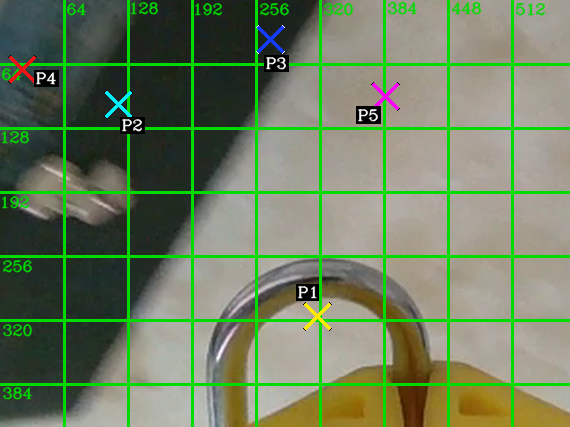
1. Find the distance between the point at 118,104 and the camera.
~28 centimeters.
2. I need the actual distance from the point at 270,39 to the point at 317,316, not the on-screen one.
~11 centimeters.
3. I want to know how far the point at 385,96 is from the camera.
~29 centimeters.
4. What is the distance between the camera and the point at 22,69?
~29 centimeters.
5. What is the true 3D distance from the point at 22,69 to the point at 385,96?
~13 centimeters.
